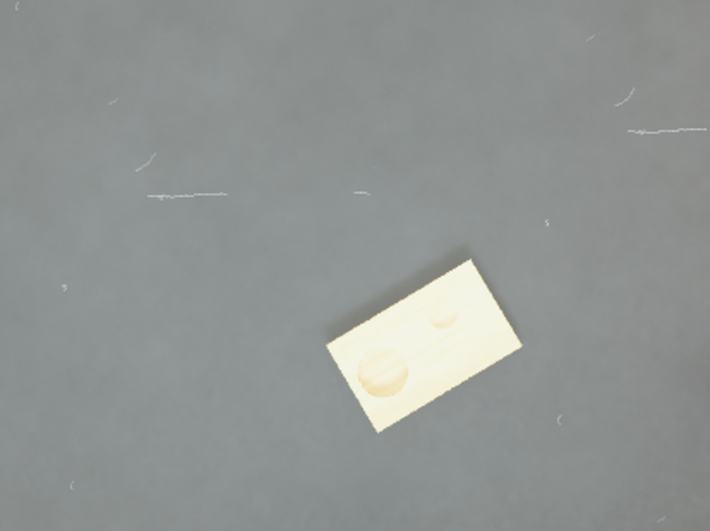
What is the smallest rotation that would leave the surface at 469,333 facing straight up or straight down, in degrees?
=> approximately 0°
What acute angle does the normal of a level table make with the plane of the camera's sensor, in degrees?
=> approximately 84°
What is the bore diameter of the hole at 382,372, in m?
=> approximately 0.03 meters
